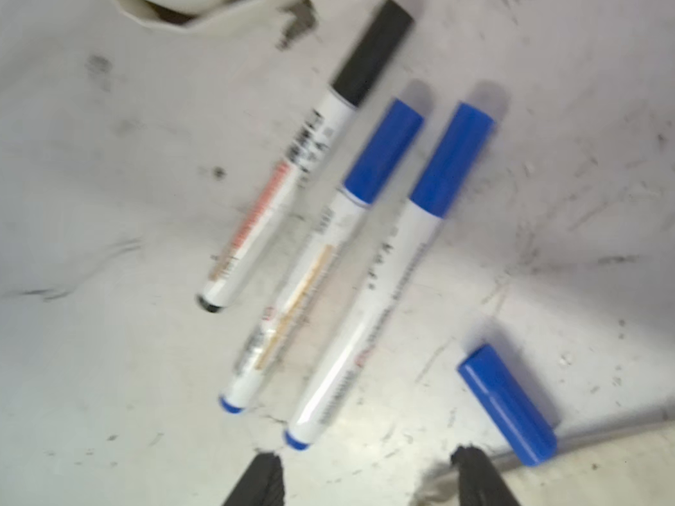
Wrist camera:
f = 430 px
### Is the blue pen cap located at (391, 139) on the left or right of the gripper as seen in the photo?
right

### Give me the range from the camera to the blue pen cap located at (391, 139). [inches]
5.8 inches

